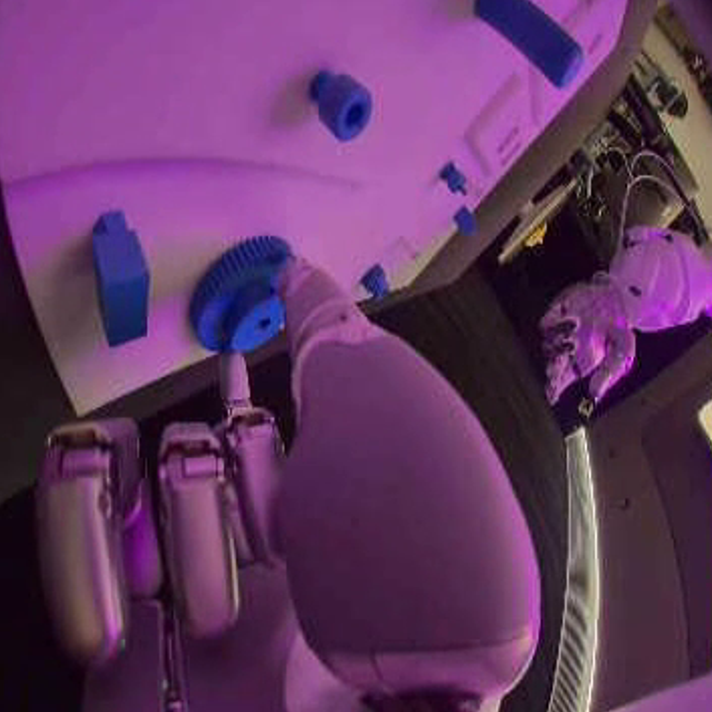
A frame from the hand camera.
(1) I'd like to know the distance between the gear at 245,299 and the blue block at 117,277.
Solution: ~68 mm
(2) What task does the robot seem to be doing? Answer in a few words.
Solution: picking up a blue gear
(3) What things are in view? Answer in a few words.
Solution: robot hands, blue gear, blue parts, pale surface
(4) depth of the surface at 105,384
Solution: ~96 mm
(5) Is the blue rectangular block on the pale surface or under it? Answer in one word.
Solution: on
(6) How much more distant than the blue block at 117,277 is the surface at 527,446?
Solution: ~1333 mm
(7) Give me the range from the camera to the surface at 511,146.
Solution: ~209 mm
